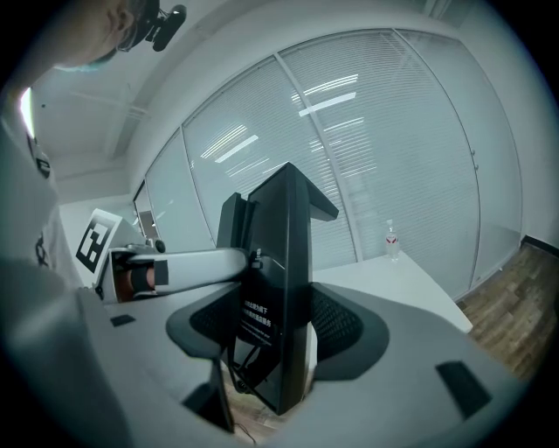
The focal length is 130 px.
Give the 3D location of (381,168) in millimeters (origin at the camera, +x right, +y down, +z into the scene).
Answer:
(578, -303, 615)

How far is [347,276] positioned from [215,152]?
1265 millimetres

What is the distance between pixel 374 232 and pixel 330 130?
25.95 inches

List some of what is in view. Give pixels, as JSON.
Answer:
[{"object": "telephone", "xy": [282, 289]}]

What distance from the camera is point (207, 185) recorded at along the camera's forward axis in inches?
39.68

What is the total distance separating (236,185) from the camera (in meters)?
0.925

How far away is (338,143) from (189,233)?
149.5 cm

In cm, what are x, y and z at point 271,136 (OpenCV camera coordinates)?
(-5.7, -55.2, 77.5)

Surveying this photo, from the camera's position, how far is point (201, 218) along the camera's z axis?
3.584ft

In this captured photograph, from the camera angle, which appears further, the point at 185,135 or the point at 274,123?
the point at 185,135

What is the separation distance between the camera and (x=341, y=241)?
0.782m

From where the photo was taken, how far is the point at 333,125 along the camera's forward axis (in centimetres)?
64.6

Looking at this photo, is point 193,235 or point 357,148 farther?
point 193,235

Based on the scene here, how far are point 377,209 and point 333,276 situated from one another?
1.555 feet

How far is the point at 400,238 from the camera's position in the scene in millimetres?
647

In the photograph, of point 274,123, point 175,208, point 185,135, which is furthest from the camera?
point 175,208

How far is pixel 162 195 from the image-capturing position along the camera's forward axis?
128.0 cm

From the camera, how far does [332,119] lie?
637 millimetres
